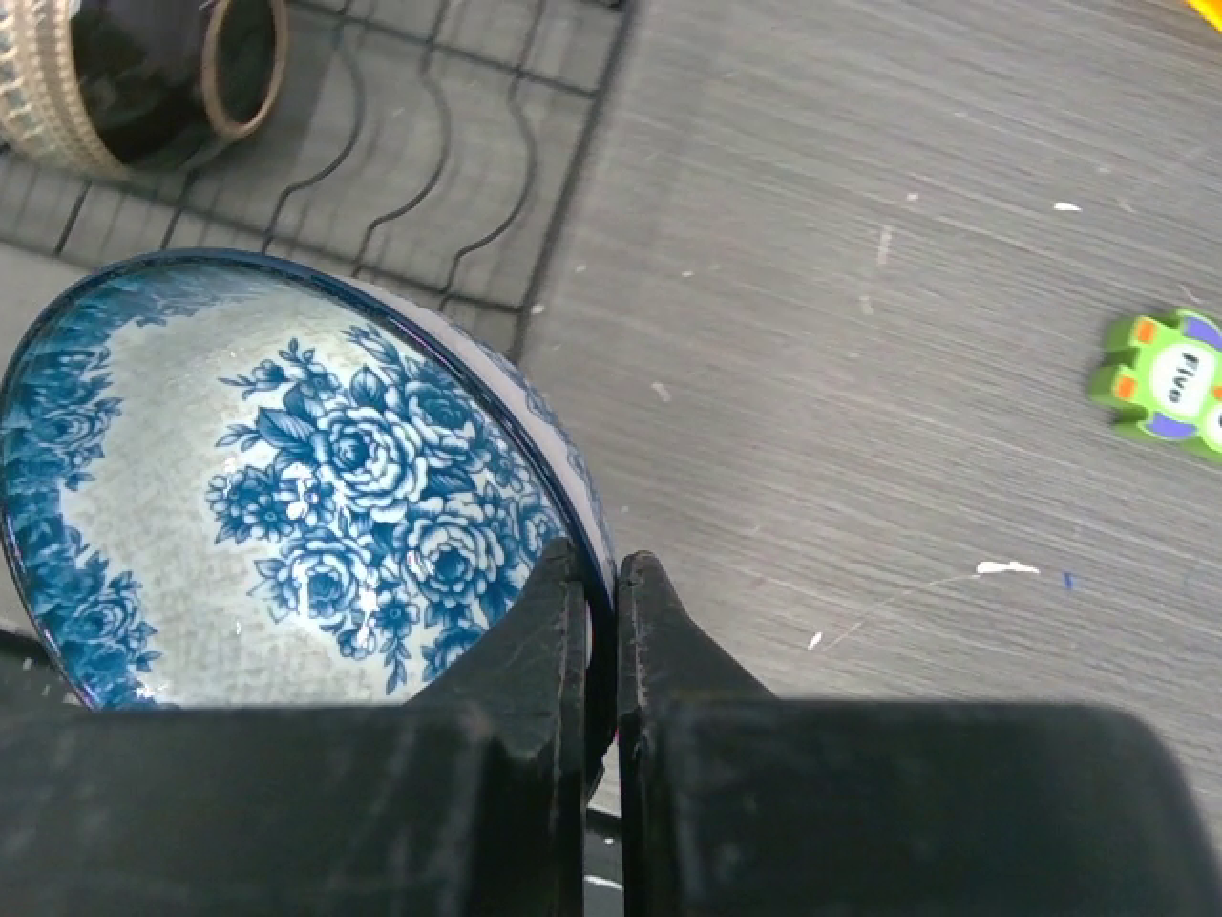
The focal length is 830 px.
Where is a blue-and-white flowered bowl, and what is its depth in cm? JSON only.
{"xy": [293, 476], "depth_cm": 17.7}
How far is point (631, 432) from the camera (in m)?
0.347
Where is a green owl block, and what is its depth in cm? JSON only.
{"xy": [1188, 383], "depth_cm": 34.1}
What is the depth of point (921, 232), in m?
0.353
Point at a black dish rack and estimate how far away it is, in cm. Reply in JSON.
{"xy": [400, 182], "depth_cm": 33.9}
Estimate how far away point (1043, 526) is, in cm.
35.7
